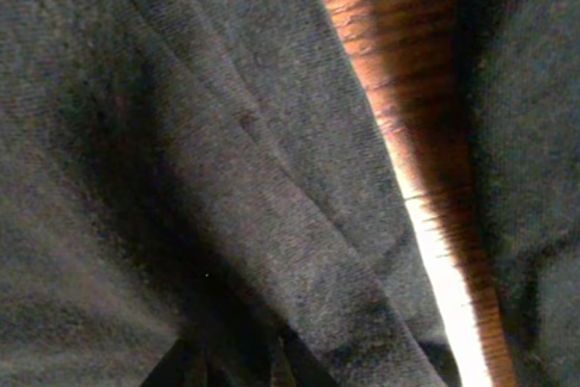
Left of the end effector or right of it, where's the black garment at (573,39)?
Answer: From what I can see, right.
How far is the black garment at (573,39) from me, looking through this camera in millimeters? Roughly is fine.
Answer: Its depth is about 57 millimetres.
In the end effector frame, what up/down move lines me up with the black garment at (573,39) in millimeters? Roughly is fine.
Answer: 65 millimetres up in the wrist view.
